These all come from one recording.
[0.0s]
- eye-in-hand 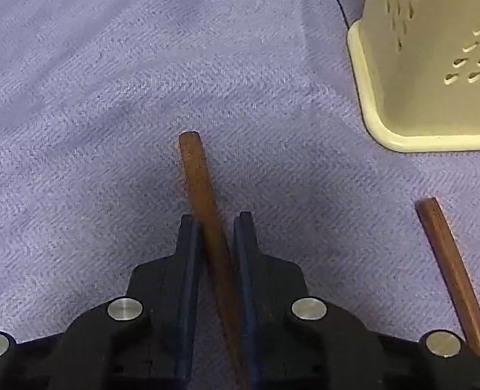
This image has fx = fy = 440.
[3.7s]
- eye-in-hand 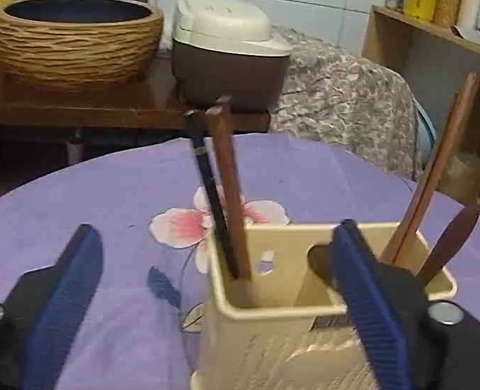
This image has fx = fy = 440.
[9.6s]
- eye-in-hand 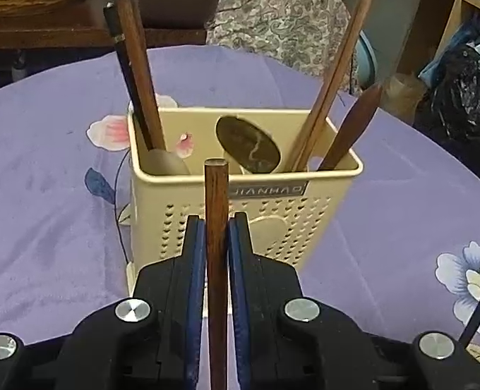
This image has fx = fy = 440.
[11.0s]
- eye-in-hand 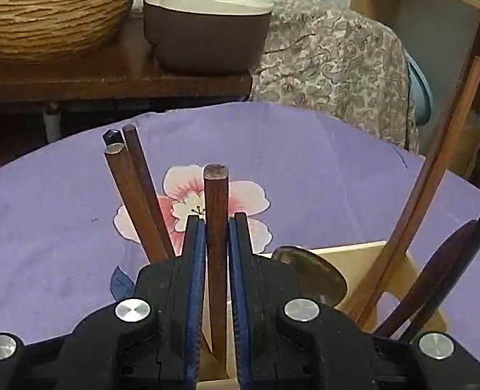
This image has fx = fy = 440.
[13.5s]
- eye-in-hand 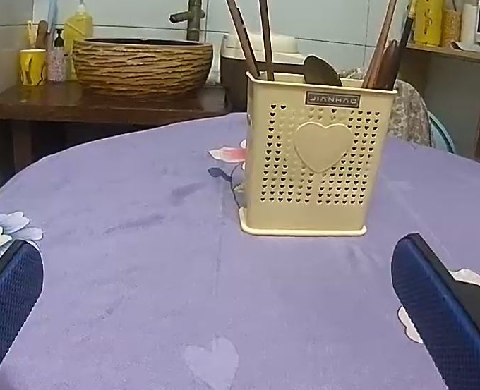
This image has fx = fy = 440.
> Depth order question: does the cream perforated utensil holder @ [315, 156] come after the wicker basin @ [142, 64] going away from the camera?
No.
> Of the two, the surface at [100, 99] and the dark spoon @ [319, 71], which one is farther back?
The surface at [100, 99].
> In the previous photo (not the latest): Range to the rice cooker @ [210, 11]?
0.647 metres.
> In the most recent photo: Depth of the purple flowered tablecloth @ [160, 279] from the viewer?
0.348 metres.
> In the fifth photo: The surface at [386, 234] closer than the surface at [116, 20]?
Yes.
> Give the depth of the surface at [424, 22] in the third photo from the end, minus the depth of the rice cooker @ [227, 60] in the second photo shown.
0.374 metres.
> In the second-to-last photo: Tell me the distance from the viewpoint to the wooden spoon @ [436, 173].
0.220 metres.
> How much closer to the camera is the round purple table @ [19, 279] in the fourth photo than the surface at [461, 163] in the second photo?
0.788 metres.
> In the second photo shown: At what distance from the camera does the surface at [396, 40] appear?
1.352 metres.
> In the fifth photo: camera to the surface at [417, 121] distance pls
1.119 metres.
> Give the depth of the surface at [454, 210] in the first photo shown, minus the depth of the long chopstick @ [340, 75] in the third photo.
-0.163 metres.
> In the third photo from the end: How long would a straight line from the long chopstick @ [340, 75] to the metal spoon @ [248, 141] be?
0.083 metres.
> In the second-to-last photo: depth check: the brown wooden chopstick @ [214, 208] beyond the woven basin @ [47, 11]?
No.
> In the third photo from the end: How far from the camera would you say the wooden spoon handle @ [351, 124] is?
0.271 metres.
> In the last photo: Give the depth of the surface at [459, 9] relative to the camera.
1.241 metres.
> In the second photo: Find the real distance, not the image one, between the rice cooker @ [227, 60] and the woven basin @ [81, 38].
0.268 metres.
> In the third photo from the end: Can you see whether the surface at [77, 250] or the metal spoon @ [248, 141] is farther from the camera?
The surface at [77, 250].
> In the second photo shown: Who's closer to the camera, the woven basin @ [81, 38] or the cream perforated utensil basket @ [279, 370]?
The cream perforated utensil basket.
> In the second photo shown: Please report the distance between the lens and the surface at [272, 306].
0.290 metres.
